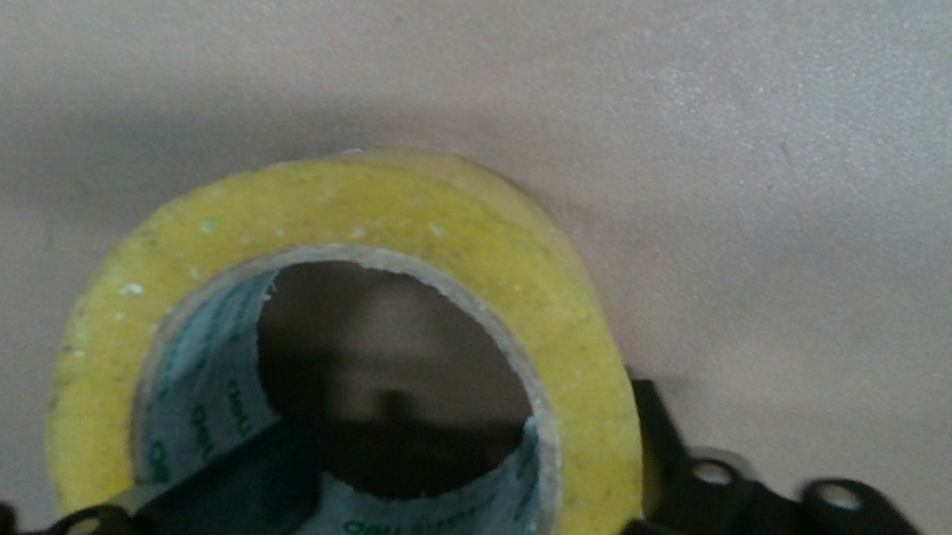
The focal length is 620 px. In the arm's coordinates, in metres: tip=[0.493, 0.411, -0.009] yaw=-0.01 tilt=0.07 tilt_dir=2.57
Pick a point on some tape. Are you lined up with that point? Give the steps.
Tape: at (158, 389)
Spot straight below the gripper: (469, 400)
Offset right in the picture ≈ -0.054 m
Offset up in the picture ≈ 0.023 m
Picture right, in the arm's axes = (cos(yaw), sin(yaw)) = (cos(-0.01), sin(-0.01)) = (1.000, -0.010)
Picture up, in the arm's axes = (-sin(yaw), cos(yaw)) = (0.010, 1.000)
Move = offset right × picture right + offset up × picture up = -0.054 × (1.000, -0.010) + 0.023 × (0.010, 1.000) = (-0.054, 0.024) m
New position = tip + move = (0.493, 0.411) + (-0.054, 0.024) = (0.439, 0.435) m
Length of the move = √((-0.054)² + 0.024²) = 0.059 m
Lined up (within 0.02 m)? 0.059 ≥ 0.02, so no
